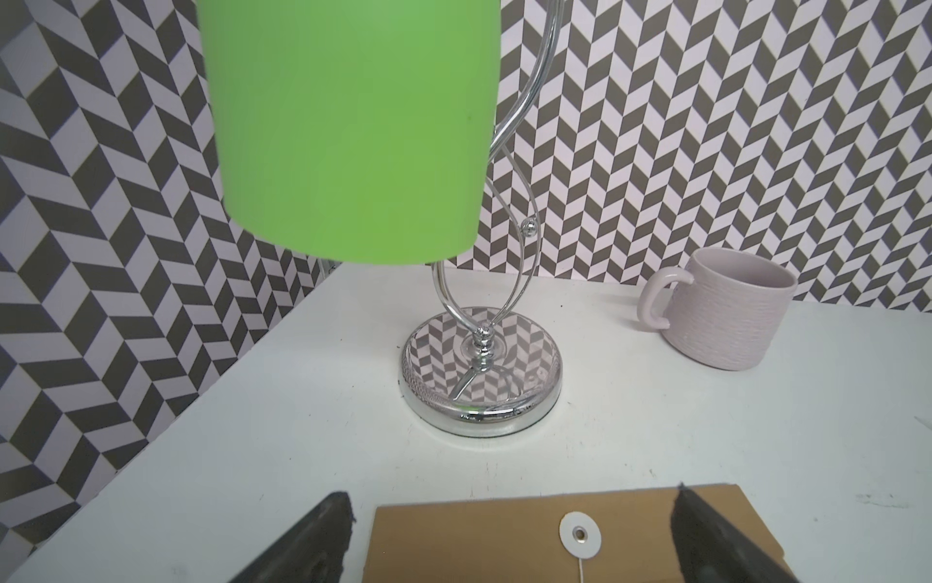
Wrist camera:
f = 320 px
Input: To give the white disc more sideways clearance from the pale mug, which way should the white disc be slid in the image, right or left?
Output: Left.
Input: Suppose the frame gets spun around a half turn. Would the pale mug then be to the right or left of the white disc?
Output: Left.
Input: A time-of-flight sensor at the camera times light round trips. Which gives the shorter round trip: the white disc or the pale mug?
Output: The white disc.
